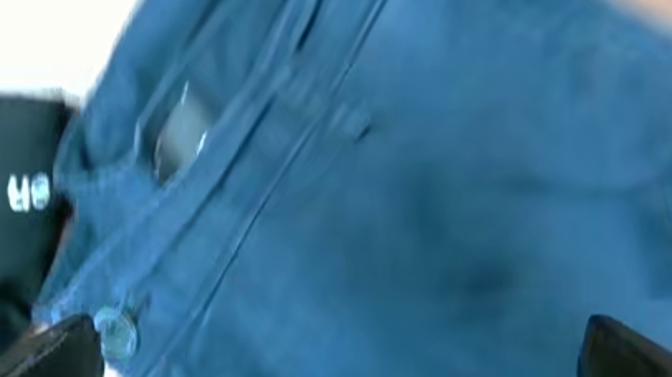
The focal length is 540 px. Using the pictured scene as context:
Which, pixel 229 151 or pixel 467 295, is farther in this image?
pixel 467 295

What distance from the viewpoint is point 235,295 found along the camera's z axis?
20.3cm

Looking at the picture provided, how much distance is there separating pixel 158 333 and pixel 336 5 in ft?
0.462

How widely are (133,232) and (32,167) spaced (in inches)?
1.54

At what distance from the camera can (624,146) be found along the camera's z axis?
0.245 meters

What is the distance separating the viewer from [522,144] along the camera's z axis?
23.3cm

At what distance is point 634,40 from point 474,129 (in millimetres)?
98

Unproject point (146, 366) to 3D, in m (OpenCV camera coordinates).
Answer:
(-0.068, 0.063, 0.197)

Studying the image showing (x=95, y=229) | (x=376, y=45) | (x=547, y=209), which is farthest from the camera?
(x=547, y=209)

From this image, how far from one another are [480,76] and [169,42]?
0.129 m

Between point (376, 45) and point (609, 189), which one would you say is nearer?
point (376, 45)

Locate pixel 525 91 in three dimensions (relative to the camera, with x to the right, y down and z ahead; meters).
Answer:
(0.084, -0.043, 0.234)

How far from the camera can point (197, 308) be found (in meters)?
0.200

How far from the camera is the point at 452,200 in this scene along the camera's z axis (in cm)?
22.6

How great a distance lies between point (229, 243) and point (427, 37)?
0.382 ft

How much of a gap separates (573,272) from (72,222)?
203 millimetres

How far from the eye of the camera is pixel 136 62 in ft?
0.637

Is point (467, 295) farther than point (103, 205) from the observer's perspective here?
Yes

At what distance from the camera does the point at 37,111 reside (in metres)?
0.175

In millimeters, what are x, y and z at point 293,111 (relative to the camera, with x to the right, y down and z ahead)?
(-16, -30, 207)

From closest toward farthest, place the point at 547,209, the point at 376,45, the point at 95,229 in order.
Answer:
the point at 95,229 < the point at 376,45 < the point at 547,209

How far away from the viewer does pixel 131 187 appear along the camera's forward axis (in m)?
0.193

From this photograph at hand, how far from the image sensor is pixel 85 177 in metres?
0.188
